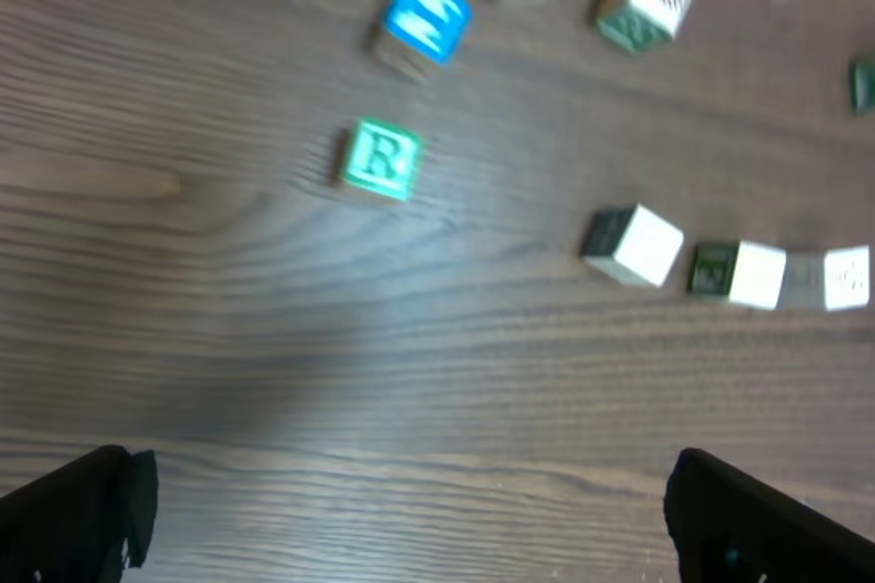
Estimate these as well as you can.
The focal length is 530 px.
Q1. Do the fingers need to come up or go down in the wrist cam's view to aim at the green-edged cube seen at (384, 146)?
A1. up

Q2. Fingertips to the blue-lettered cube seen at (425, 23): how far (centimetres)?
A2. 19.9 cm

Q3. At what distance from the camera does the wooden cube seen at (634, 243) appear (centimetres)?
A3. 25.6 cm

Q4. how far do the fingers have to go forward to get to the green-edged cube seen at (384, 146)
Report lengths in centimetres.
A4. 16.0 cm

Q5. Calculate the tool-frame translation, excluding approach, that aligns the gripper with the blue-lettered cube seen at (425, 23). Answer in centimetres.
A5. right 1.6 cm, up 7.7 cm

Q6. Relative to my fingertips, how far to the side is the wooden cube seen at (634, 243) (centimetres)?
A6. right 12.1 cm

